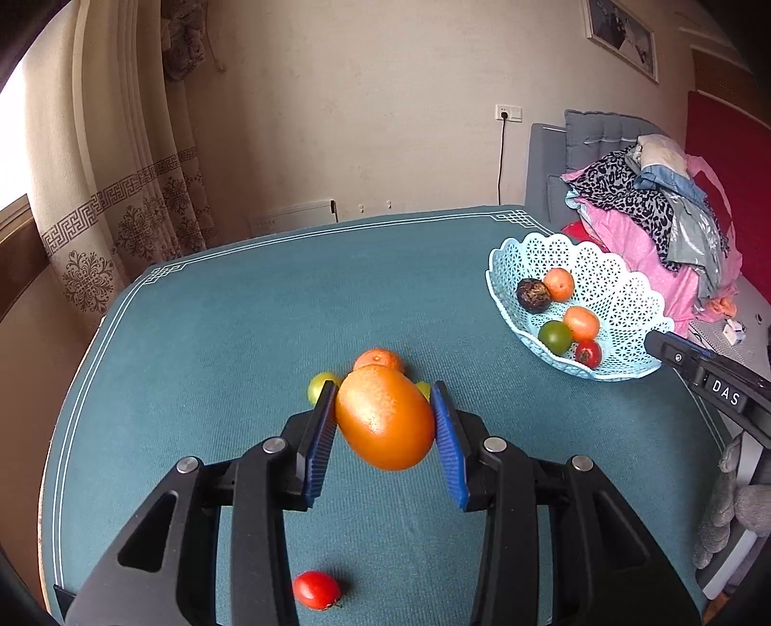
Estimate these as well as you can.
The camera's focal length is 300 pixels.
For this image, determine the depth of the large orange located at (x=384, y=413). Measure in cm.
9.8 centimetres

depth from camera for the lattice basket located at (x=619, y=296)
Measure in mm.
273 millimetres

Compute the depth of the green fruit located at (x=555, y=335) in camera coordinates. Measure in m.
0.235 metres

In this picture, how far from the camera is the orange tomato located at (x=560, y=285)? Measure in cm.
28.7 centimetres

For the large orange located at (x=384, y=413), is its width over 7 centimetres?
No

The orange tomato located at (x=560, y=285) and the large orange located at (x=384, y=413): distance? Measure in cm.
28.2 centimetres

